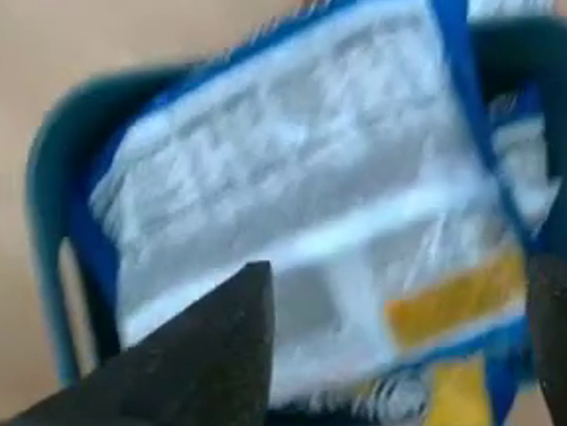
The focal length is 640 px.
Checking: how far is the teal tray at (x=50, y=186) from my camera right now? 20.1 cm
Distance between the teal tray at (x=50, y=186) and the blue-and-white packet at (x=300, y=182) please 7.9 cm
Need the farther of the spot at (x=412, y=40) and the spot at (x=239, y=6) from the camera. the spot at (x=239, y=6)
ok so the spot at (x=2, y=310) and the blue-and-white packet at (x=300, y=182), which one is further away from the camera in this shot the spot at (x=2, y=310)
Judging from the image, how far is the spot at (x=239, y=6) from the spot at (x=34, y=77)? 9.1 cm
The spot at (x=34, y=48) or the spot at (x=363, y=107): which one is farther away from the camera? the spot at (x=34, y=48)
